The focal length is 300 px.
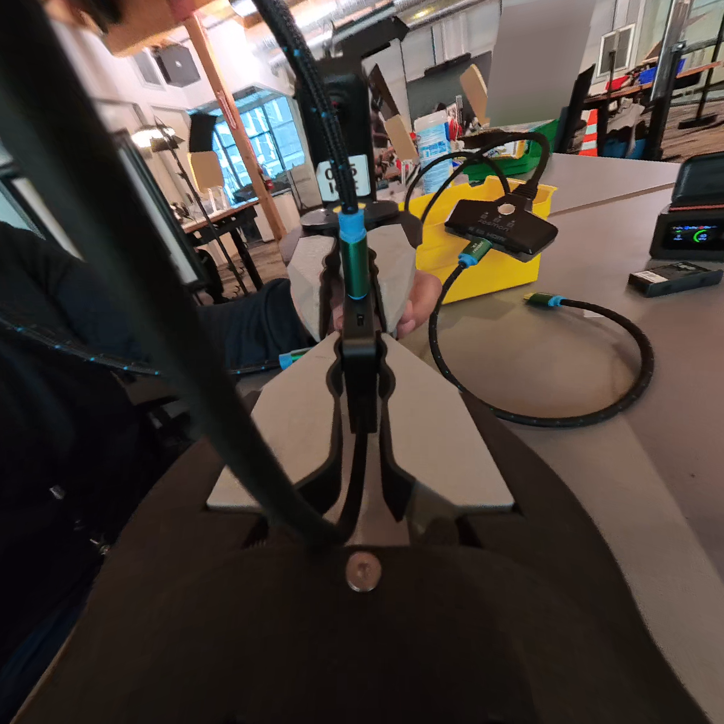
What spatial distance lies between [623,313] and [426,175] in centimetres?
72.9

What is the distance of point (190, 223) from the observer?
6.784ft

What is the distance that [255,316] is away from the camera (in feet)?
1.11

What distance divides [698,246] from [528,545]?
1.420 feet

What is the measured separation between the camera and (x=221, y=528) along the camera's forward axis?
59 millimetres

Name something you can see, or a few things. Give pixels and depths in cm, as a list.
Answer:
- green plug (354, 270): 12.5 cm
- small black block (674, 278): 28.6 cm
- loose plug (542, 299): 32.2 cm
- counter (587, 450): 19.1 cm
- lit screen (693, 235): 31.0 cm
- yellow bin (490, 278): 36.8 cm

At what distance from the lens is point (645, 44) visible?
15.238 ft

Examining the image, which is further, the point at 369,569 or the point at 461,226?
the point at 461,226

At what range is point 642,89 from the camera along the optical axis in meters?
2.93

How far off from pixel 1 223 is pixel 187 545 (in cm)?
49.1

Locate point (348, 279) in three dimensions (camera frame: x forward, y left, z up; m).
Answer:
(0.128, 0.005, 0.035)

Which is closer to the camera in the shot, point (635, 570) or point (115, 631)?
point (115, 631)

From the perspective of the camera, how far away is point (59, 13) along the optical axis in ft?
10.85

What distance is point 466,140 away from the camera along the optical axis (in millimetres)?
902

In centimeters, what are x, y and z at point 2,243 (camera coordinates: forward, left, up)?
(31.6, 37.4, 12.3)

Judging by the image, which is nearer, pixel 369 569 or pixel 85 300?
pixel 369 569

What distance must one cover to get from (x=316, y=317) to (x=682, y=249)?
41.7 centimetres

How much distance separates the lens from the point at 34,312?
32.4 cm
